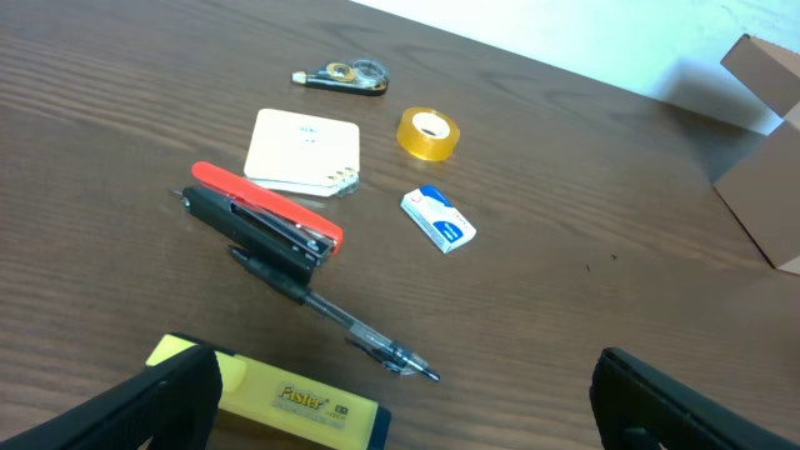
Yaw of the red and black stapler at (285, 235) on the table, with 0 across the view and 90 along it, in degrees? 26°
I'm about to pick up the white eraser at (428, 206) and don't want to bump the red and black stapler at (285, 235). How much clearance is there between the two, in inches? 2.5 inches
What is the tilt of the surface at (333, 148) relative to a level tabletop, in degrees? 1°
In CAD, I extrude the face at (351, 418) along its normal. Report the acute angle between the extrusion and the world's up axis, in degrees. 4°
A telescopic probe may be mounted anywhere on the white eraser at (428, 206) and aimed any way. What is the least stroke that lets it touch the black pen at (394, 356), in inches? 3.3 inches
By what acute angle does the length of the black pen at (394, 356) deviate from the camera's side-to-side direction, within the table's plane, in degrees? 28°
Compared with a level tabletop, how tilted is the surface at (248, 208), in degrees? 11°
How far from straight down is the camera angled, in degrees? 44°
